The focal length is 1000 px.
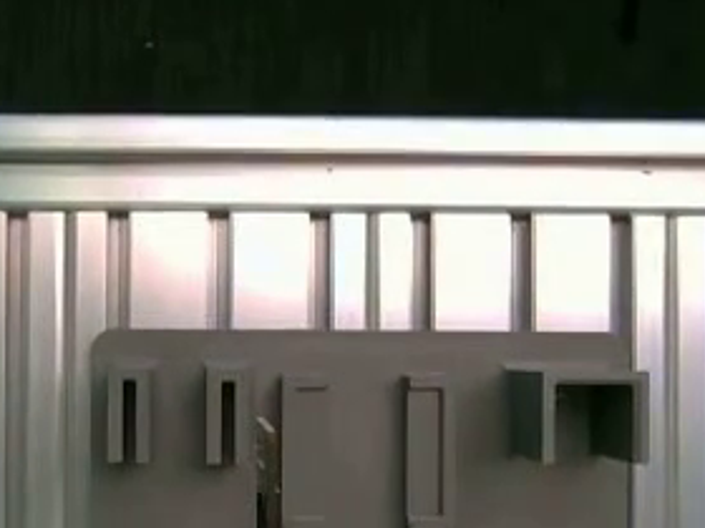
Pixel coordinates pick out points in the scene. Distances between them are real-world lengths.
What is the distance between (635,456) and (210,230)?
0.18m

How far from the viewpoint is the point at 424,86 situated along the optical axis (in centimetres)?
123.6

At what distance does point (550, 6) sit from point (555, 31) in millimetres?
31

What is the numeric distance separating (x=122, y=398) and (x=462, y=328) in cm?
13.6

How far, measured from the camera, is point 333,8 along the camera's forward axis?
122.9 centimetres

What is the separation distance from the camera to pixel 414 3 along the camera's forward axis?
1.25 meters

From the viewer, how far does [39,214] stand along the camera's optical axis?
1.253 feet

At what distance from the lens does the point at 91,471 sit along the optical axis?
1.213ft

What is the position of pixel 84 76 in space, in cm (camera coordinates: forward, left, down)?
(117.6, 31.9, -22.4)

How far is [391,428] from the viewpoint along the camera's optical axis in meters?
0.39

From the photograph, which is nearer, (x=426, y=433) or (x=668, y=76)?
(x=426, y=433)

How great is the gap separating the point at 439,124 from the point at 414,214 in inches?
1.44

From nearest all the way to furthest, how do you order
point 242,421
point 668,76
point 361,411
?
1. point 242,421
2. point 361,411
3. point 668,76

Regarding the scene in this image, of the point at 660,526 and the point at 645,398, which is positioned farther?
the point at 660,526

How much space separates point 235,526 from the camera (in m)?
0.38

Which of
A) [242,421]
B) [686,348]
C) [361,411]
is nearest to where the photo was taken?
[242,421]

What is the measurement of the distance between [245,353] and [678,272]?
0.575ft

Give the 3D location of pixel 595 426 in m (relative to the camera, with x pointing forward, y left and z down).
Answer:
(0.396, -0.092, 0.063)

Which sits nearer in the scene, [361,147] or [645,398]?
[645,398]

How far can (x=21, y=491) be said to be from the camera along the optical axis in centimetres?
36.9

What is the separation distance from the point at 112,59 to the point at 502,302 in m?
0.89

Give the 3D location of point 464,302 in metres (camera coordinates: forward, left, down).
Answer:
(0.403, -0.043, 0.016)

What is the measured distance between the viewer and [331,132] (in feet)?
1.31
